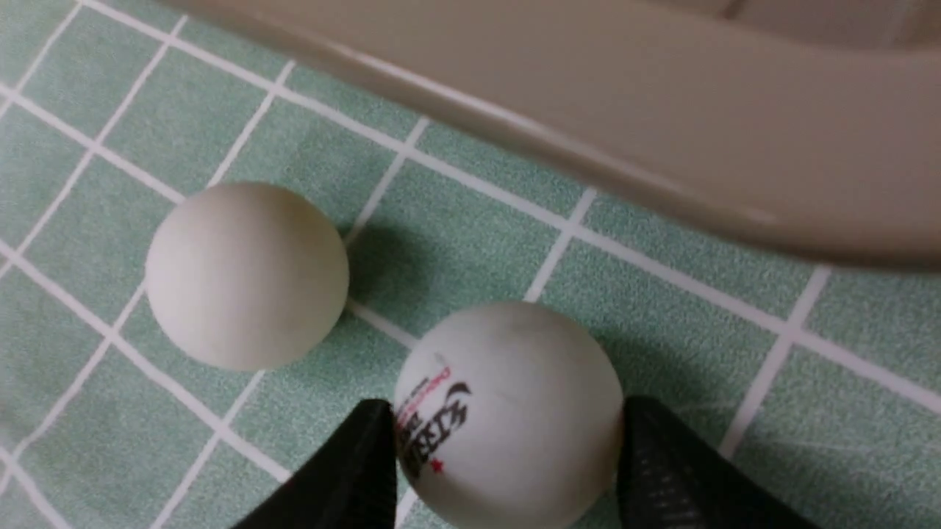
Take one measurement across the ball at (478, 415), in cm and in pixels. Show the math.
Actual size ≈ 3.6 cm
Edges: (395, 415), (622, 415)
Size in the image = 622 − 395 = 227 px
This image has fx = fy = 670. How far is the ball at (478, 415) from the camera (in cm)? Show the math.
Depth = focal length × actual size / size in the image = 670 × 3.6 / 227 = 10.6 cm
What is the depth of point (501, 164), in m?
0.15
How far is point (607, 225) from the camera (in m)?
0.14
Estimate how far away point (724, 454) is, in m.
0.12
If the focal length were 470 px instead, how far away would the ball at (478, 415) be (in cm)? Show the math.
Depth = focal length × actual size / size in the image = 470 × 3.6 / 227 = 7.5 cm
